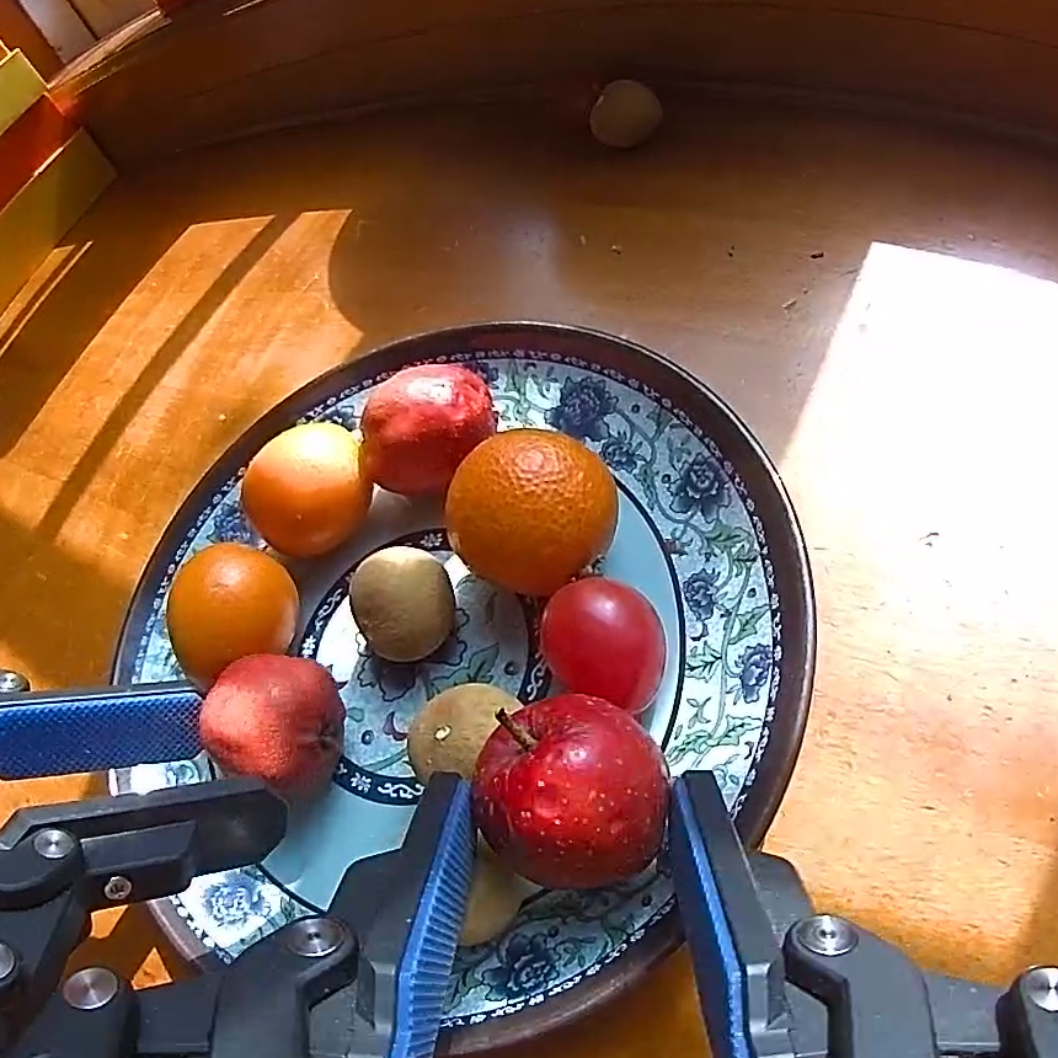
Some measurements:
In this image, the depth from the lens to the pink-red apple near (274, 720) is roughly 14.5 centimeters.
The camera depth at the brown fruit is 13.7 centimeters.
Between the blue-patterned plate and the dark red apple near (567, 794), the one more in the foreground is the dark red apple.
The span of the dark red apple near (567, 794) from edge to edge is 3.0 centimeters.
